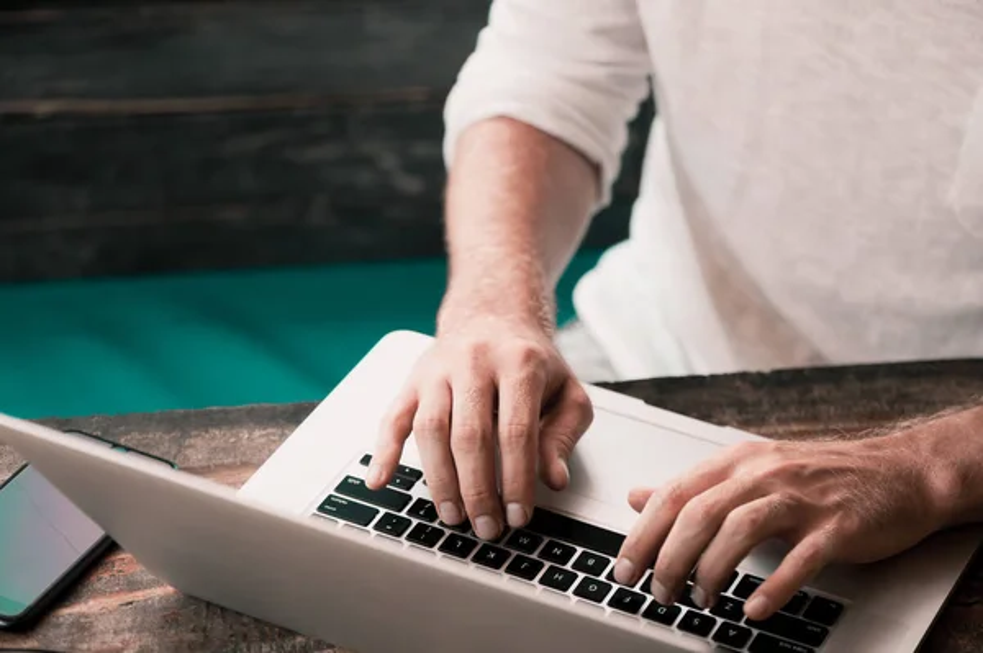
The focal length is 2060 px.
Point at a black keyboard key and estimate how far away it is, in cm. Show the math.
Position in the image: (575, 532)
Endpoints: (531, 519), (620, 547)
Span in pixels = √((620 - 531)² + (547 - 519)²) = 93 px
Actual span ≈ 5.1 cm
Distance from the camera = focal length · actual span / span in pixels = 2060 · 5.1 / 93 = 113.0 cm
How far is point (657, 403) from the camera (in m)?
1.271
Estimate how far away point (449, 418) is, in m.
1.175
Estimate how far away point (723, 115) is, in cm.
151.6
